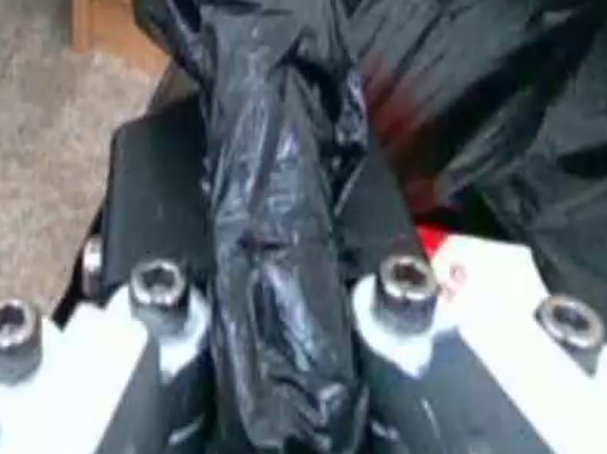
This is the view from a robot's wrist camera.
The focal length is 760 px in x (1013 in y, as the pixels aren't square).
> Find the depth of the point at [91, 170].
586 mm
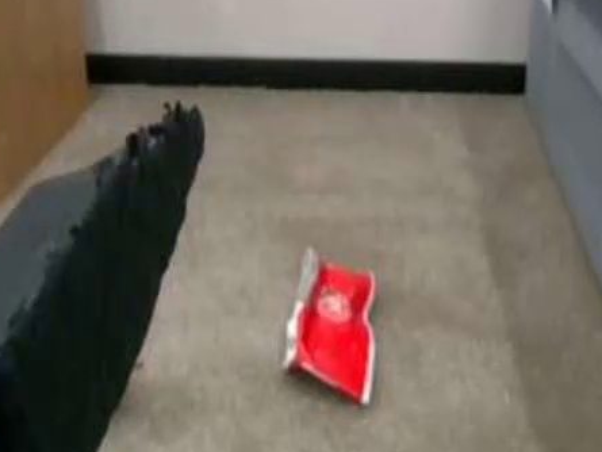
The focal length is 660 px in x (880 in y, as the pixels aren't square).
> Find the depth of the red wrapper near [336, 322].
721 mm
